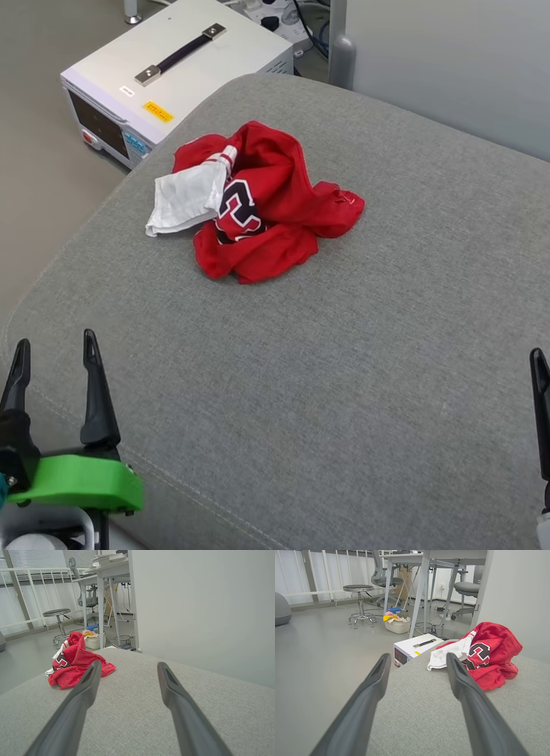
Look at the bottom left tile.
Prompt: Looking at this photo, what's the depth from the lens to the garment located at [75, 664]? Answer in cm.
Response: 36.7 cm

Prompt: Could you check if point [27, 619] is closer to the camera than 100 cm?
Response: No

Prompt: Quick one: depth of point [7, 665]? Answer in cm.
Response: 144.8 cm

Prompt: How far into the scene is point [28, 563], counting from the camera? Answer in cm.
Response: 217.1 cm

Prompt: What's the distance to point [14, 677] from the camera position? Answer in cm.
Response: 119.1 cm

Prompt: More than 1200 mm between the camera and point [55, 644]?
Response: Yes

